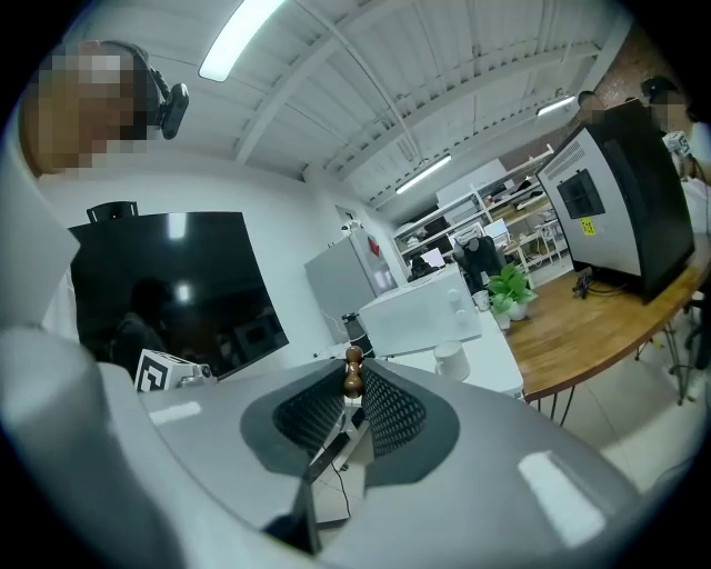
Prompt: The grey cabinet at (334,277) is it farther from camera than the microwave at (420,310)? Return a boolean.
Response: True

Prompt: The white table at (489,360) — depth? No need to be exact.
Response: About 38 cm.

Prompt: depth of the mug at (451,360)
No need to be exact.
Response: About 37 cm.

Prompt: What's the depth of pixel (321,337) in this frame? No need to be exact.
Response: About 133 cm.

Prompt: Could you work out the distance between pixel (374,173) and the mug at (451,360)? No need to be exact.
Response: About 328 cm.

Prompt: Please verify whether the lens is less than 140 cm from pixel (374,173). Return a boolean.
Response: False

